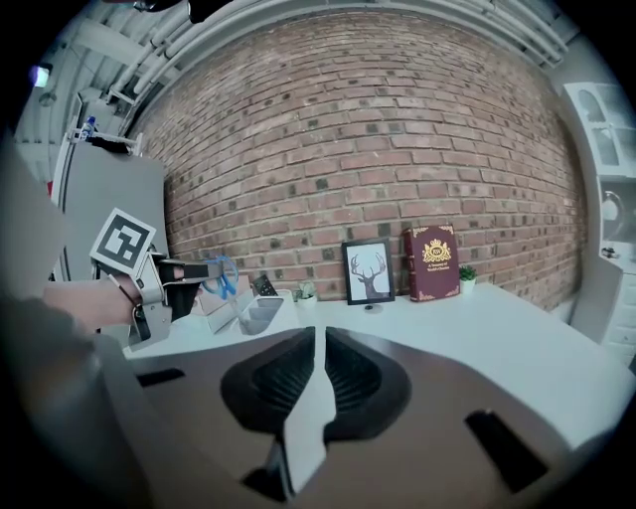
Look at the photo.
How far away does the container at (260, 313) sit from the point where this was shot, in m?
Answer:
Somewhere near 0.334 metres.
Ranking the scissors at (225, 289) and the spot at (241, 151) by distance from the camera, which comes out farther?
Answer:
The spot at (241, 151) sits farther back.
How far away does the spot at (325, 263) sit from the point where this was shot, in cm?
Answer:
Estimated at 51.4 centimetres.
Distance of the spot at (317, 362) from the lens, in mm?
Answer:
I'd say 254 millimetres.
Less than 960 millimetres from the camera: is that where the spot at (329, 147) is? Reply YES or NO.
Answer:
YES
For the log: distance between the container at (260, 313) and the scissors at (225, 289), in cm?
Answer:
12.6 centimetres
